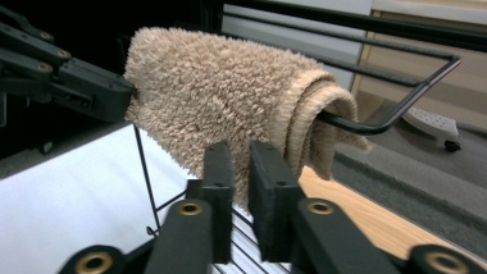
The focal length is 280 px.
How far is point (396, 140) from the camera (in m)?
1.508
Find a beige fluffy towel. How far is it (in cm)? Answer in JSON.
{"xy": [235, 91], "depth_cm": 13.7}
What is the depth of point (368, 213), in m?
0.417
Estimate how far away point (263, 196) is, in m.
0.081
